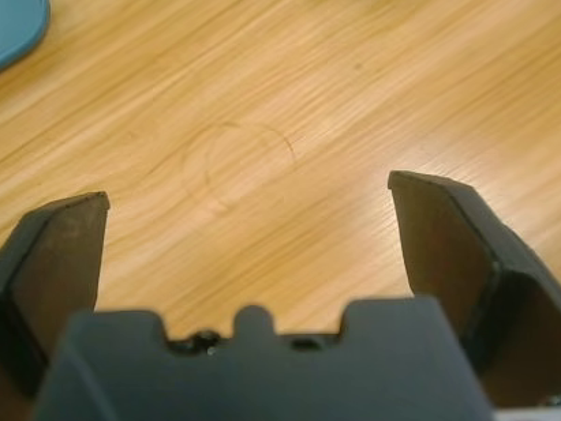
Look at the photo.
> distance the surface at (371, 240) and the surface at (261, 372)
217mm
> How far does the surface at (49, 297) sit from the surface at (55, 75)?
231mm
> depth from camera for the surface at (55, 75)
263mm
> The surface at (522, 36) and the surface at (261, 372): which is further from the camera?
The surface at (522, 36)
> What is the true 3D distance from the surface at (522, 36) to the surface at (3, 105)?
345mm
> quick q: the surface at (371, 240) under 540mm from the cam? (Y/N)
Y
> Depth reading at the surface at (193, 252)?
254mm
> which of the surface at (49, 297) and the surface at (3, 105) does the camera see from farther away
The surface at (3, 105)
